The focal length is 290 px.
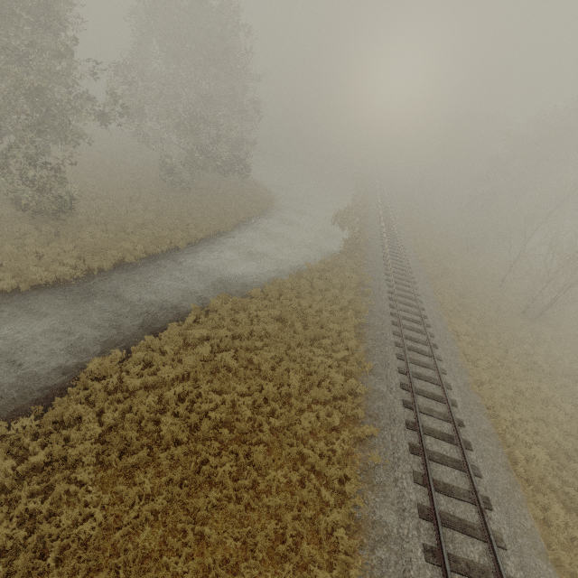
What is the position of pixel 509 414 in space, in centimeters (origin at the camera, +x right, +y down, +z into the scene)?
(990, 561, 1295)

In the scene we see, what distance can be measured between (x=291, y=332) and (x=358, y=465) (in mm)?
6688

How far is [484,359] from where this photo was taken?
55.2 feet

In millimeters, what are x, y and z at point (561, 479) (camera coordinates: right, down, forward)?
(10460, 7303, 11102)

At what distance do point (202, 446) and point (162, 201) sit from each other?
24.4m

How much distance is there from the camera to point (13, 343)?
11258 mm

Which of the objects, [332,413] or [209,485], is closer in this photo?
[209,485]

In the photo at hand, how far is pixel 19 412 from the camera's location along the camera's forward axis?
9125 millimetres

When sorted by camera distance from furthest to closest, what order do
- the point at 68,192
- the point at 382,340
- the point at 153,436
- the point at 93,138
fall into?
the point at 93,138, the point at 68,192, the point at 382,340, the point at 153,436

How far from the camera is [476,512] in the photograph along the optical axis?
8906mm

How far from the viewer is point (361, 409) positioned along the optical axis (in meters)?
11.7

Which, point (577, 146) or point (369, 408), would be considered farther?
point (577, 146)

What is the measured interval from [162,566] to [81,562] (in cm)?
180

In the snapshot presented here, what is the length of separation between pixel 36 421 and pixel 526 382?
69.0 ft

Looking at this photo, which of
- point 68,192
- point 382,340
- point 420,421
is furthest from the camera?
point 68,192

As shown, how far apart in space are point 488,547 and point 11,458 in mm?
13474

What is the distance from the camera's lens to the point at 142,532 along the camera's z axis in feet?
23.1

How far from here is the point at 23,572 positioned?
631cm

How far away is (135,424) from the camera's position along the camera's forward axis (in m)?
9.43

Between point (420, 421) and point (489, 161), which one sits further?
point (489, 161)

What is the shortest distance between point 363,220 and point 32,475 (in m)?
33.1

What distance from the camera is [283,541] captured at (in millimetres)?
7824

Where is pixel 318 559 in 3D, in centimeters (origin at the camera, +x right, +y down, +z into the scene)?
(76, 701, 749)
